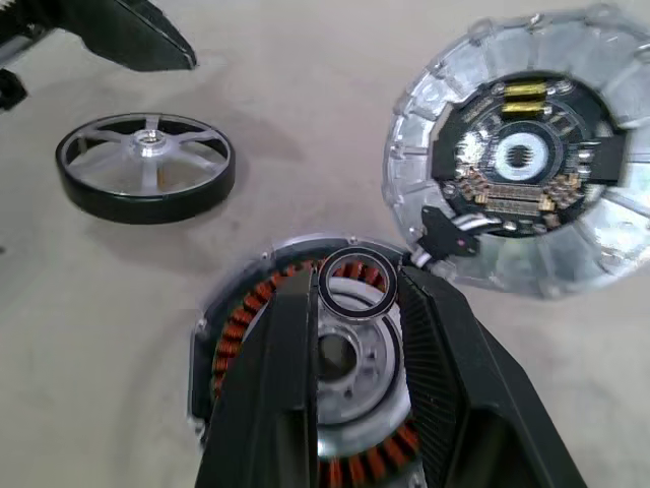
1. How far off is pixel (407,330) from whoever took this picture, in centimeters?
About 8.9 cm from the camera.
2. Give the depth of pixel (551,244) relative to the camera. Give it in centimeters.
Maybe 12.2 cm.
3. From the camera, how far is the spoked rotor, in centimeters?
Estimated at 18.8 cm.
